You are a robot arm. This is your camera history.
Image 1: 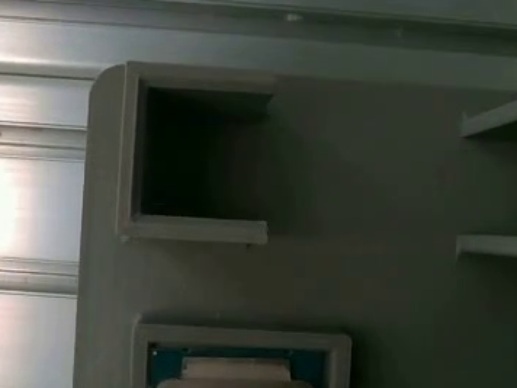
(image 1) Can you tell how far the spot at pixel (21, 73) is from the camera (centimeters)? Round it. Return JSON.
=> {"estimate_cm": 16}
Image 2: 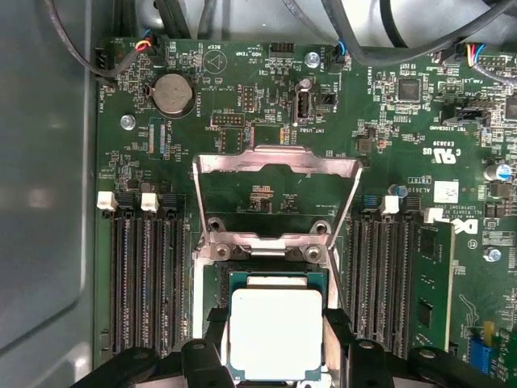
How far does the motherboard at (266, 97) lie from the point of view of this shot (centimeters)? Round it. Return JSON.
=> {"estimate_cm": 17}
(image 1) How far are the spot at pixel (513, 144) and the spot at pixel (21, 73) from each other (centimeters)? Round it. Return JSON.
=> {"estimate_cm": 14}
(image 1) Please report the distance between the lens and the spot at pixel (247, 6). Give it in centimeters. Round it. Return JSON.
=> {"estimate_cm": 17}
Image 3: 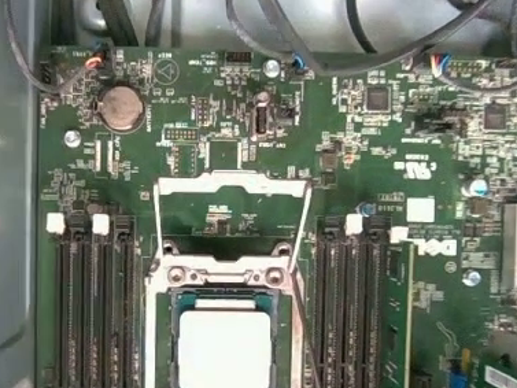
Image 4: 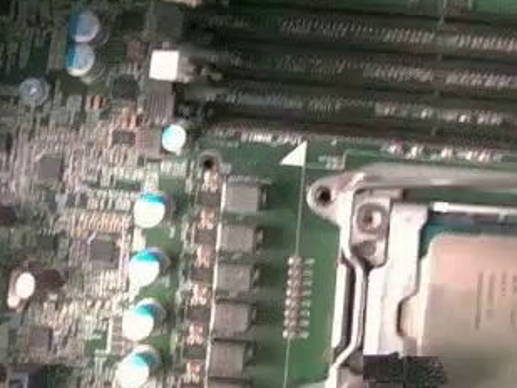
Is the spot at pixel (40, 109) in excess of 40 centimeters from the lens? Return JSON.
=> {"estimate": false}
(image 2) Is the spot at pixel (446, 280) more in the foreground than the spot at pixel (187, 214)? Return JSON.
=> {"estimate": true}
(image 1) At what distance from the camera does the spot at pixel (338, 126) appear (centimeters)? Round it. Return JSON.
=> {"estimate_cm": 17}
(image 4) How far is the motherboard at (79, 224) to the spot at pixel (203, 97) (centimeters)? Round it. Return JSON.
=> {"estimate_cm": 5}
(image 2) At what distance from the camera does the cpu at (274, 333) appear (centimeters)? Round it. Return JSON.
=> {"estimate_cm": 14}
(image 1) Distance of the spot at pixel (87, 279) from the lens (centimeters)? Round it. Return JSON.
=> {"estimate_cm": 16}
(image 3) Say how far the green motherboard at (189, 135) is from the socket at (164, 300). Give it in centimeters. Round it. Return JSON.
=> {"estimate_cm": 8}
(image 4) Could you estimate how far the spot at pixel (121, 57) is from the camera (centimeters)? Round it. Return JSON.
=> {"estimate_cm": 19}
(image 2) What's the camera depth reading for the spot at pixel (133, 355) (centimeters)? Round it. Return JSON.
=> {"estimate_cm": 10}
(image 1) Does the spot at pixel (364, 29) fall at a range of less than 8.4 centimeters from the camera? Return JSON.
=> {"estimate": false}
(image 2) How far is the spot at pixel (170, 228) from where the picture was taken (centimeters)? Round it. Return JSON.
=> {"estimate_cm": 17}
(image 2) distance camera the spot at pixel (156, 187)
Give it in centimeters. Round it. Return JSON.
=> {"estimate_cm": 17}
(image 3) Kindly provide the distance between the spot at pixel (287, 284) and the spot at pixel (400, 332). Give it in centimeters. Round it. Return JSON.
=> {"estimate_cm": 6}
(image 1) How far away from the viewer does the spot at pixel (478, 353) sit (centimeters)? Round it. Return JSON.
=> {"estimate_cm": 17}
